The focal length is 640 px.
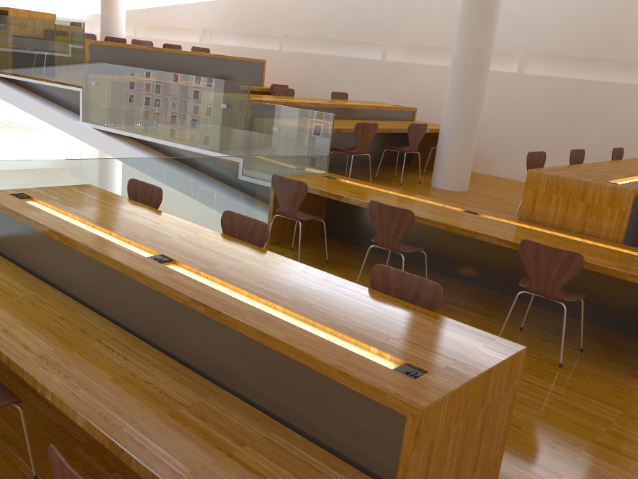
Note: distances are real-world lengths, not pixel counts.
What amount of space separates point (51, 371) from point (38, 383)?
9 centimetres

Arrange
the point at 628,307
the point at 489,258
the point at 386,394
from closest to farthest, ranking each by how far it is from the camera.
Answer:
the point at 386,394, the point at 628,307, the point at 489,258

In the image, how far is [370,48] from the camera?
33.8ft

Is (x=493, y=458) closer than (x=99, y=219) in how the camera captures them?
Yes

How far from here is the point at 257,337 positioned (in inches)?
92.7

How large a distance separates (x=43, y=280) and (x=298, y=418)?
1.88 metres

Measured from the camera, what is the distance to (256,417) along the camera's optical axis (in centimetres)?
234

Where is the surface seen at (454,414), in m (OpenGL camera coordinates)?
(0.45, -0.57, -2.11)

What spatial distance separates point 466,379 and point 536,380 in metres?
1.68

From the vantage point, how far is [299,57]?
36.0 ft

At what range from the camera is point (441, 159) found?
732 centimetres

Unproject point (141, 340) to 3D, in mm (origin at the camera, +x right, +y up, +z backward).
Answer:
(-798, -450, -2859)

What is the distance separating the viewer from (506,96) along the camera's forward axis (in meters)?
8.70

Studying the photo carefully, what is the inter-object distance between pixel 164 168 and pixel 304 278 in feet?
7.54

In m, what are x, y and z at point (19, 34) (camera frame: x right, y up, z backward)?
(-4.14, 2.83, -8.86)

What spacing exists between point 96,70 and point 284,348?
6752 millimetres

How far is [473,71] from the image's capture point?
6.99 metres

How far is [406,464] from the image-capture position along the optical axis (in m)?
1.98

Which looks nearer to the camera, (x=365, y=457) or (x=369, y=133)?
(x=365, y=457)

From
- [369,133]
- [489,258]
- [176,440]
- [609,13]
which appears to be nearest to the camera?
[176,440]

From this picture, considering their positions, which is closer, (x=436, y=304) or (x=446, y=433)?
(x=446, y=433)

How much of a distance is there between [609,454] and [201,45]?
37.2 ft

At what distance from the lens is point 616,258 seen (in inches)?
160
